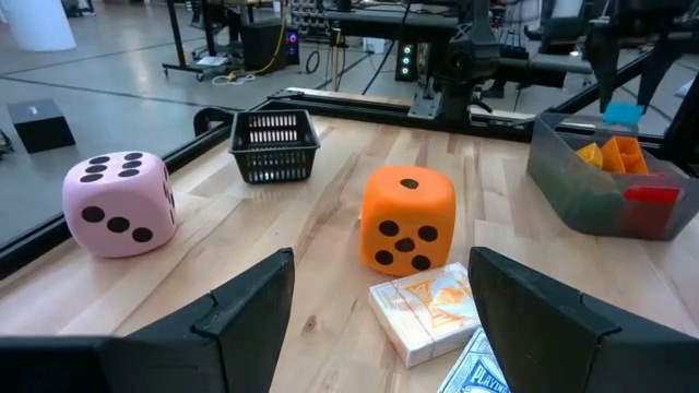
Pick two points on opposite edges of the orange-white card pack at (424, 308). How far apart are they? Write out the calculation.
Actual size: about 6.8 cm
Edges: (415, 276), (437, 356)
Size in pixels = sqrt((437 - 415)^2 + (356 - 276)^2) = 83 px
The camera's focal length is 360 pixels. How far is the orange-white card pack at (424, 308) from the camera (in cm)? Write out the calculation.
Distance from the camera = focal length * actual size / size in pixels = 360 * 6.8 / 83 = 29.5 cm
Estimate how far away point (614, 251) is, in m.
0.373
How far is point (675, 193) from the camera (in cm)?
35.7
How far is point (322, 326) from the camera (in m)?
0.281
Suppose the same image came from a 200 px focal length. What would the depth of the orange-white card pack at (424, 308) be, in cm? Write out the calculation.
Distance from the camera = focal length * actual size / size in pixels = 200 * 6.8 / 83 = 16.4 cm
